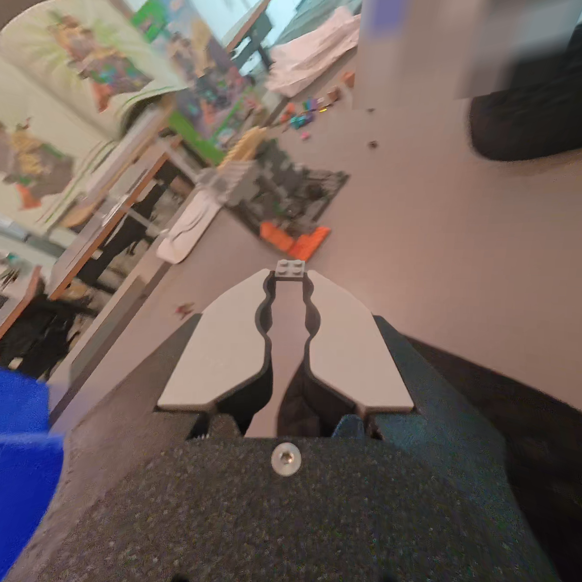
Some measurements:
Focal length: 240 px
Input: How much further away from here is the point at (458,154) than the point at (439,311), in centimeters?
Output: around 5.3 centimeters
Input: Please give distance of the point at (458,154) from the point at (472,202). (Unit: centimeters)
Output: around 6.4 centimeters
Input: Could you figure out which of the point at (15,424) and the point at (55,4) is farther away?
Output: the point at (15,424)
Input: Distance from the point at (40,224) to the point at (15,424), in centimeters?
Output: around 34.2 centimeters
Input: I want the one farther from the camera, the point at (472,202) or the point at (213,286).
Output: the point at (213,286)
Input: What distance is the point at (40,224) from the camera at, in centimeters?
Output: around 38.1 centimeters
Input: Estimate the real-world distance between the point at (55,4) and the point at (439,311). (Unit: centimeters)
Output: around 65.7 centimeters
